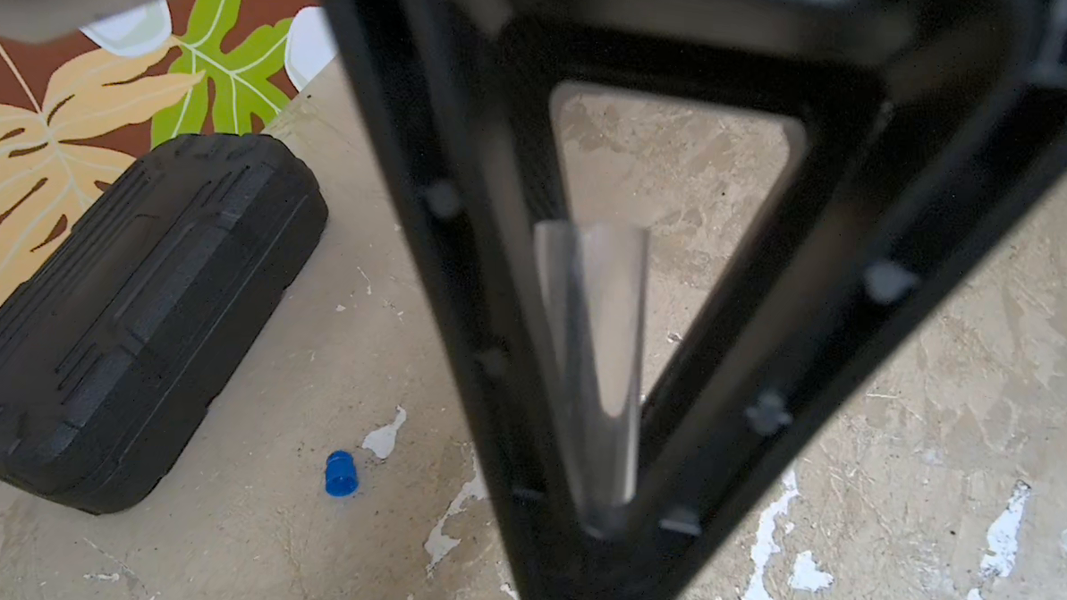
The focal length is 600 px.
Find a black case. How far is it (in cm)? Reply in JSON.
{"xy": [78, 390], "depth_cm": 31.9}
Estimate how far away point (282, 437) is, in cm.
35.7
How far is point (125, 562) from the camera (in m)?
0.339
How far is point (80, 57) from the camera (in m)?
0.448
